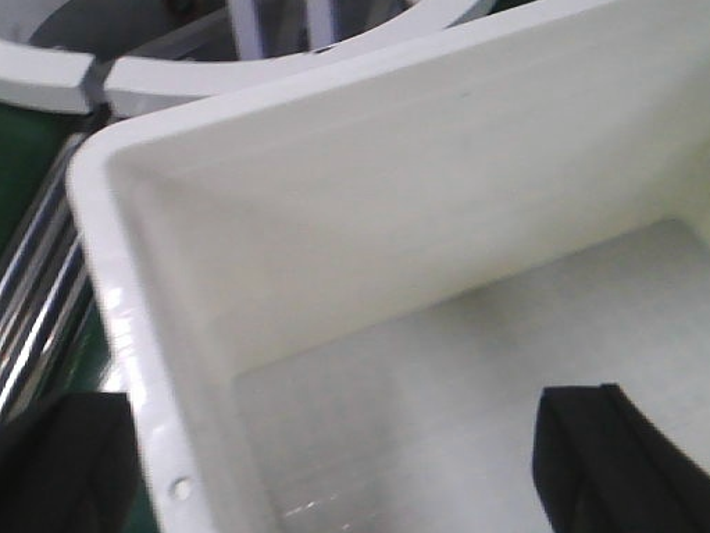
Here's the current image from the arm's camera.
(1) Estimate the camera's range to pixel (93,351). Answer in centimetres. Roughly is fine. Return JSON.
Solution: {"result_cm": 44}
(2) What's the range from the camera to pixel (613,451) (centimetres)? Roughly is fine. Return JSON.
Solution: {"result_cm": 9}
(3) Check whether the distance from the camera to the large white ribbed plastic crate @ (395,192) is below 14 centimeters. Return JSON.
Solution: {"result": false}
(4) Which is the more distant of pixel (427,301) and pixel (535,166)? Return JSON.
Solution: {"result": "pixel (427,301)"}
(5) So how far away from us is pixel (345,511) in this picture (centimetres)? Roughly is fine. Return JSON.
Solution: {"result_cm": 39}
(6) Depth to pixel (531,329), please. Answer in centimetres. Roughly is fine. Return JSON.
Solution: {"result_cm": 45}
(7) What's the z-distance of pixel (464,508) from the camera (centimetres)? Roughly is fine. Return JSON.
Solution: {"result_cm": 39}
